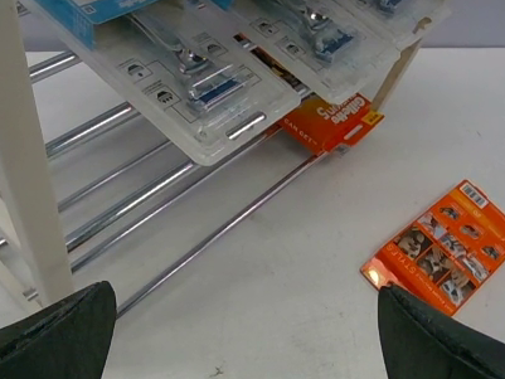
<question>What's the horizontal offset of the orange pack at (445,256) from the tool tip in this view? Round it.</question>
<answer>20 centimeters to the right</answer>
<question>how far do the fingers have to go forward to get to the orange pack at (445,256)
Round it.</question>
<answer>24 centimeters</answer>
